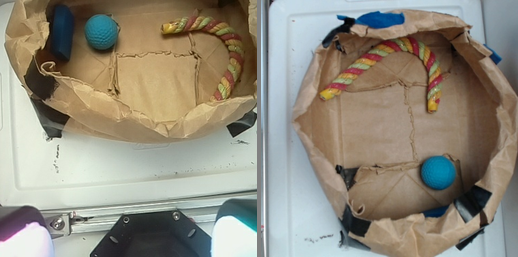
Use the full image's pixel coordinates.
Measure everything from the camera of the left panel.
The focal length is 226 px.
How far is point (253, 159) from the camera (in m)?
0.28
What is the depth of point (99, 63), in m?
0.29
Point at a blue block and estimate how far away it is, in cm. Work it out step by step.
Position in the image: (63, 30)
Edges: (60, 59), (64, 5)
Size in the image = sqrt((64 - 60)**2 + (59 - 5)**2) = 54 px
Physical size ~ 6.9 cm
Distance from the camera = focal length * physical size / size in the image = 226 * 6.9 / 54 = 28.9 cm
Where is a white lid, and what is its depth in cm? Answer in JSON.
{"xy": [155, 165], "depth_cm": 28.2}
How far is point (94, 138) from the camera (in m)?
0.29
